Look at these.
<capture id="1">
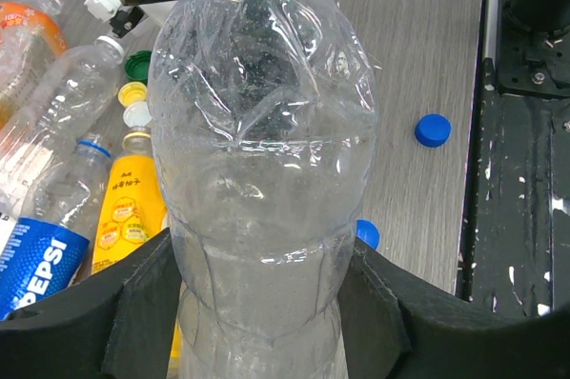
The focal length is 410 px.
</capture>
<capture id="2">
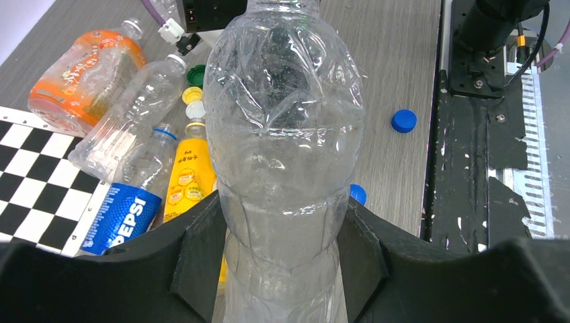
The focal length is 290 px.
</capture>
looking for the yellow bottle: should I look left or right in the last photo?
left
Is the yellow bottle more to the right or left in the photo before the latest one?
left
